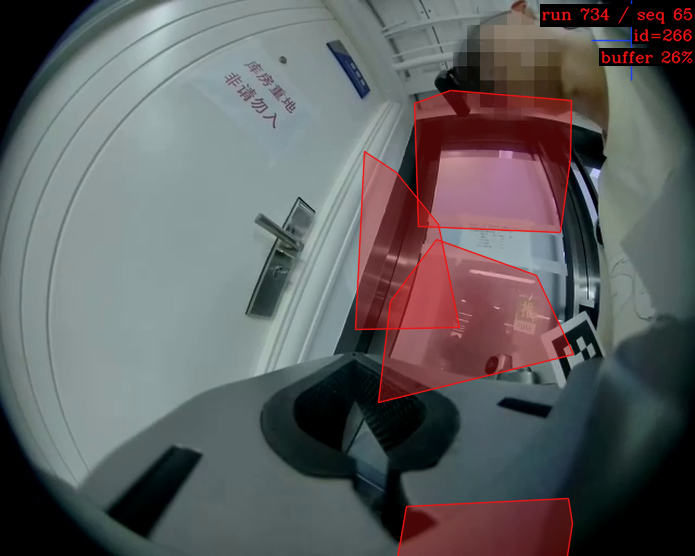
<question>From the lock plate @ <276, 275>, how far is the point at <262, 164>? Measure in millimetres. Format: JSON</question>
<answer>{"estimate_mm": 273}</answer>
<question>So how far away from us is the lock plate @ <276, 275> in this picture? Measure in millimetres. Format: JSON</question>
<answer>{"estimate_mm": 397}</answer>
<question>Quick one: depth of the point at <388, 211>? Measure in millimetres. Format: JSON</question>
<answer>{"estimate_mm": 750}</answer>
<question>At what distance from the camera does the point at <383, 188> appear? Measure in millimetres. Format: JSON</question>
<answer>{"estimate_mm": 714}</answer>
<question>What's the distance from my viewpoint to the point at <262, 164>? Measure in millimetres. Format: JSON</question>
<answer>{"estimate_mm": 313}</answer>
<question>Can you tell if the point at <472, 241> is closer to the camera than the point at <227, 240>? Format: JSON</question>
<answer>{"estimate": false}</answer>
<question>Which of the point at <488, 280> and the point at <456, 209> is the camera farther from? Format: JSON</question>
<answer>{"estimate": "point at <456, 209>"}</answer>
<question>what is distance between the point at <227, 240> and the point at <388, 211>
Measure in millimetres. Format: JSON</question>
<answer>{"estimate_mm": 682}</answer>
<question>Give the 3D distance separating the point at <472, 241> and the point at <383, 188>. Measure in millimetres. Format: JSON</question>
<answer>{"estimate_mm": 479}</answer>
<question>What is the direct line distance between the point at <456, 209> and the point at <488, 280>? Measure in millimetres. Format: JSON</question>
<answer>{"estimate_mm": 400}</answer>
